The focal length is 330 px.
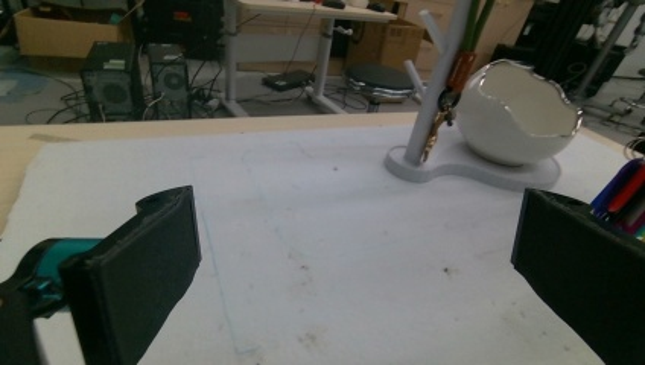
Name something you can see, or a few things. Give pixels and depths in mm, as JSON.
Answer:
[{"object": "white branched key stand", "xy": [440, 92], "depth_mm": 323}, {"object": "white egg-shaped bowl", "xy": [525, 114], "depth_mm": 433}]

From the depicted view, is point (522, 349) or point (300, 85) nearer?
point (522, 349)

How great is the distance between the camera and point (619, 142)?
2.562 m

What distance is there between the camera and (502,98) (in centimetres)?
43.3

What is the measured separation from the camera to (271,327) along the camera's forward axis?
0.667 feet

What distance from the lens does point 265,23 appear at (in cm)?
181.4

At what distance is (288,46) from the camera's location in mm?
1929

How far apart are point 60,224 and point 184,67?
1.424 m

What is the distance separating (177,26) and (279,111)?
1.137 meters

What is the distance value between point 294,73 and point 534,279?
239.1 cm

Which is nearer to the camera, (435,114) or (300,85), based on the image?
(435,114)

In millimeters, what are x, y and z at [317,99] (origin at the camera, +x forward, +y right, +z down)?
(2124, -37, -532)

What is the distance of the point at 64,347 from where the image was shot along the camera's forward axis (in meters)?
0.177

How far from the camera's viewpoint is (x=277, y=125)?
46.5cm

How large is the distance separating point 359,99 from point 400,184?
2.098 metres

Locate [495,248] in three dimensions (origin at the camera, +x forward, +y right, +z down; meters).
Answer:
(0.297, 0.156, 0.060)

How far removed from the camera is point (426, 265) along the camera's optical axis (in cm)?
26.7

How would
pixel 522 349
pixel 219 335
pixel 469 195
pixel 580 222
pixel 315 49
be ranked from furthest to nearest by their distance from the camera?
1. pixel 315 49
2. pixel 469 195
3. pixel 522 349
4. pixel 219 335
5. pixel 580 222
